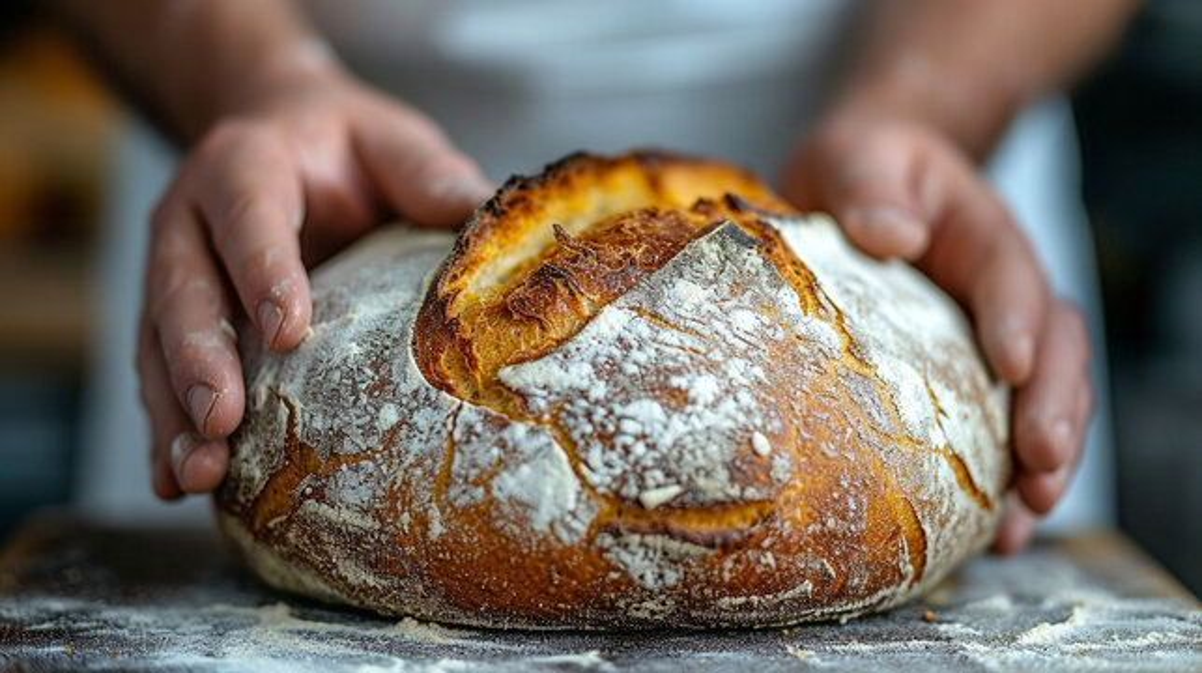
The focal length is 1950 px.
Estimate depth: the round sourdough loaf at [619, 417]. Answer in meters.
Maybe 0.608 m.

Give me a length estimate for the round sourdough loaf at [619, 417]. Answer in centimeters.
Around 25.0 cm, longest side.

